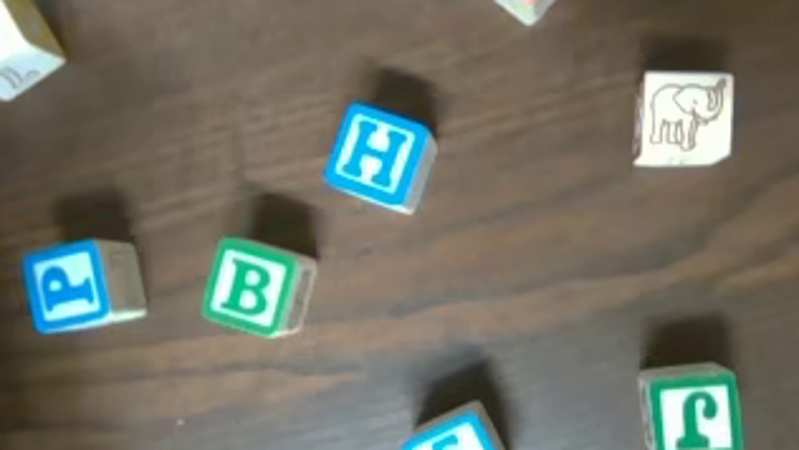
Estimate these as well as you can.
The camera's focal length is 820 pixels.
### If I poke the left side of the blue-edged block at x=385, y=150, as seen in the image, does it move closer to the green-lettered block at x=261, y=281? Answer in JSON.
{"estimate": "no"}

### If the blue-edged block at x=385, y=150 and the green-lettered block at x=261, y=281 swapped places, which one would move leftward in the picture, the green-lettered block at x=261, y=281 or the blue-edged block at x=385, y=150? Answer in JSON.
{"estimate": "the blue-edged block"}

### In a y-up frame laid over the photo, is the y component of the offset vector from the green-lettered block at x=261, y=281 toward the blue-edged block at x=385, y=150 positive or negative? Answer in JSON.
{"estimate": "positive"}

